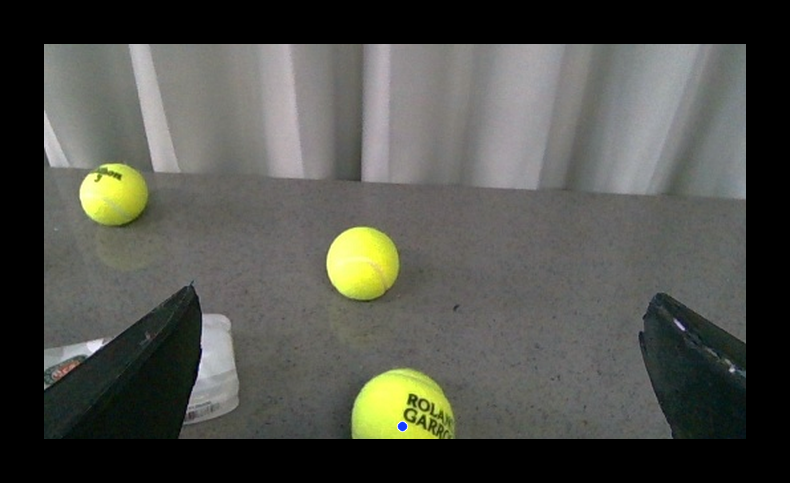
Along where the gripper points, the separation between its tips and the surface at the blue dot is 13.0 cm.
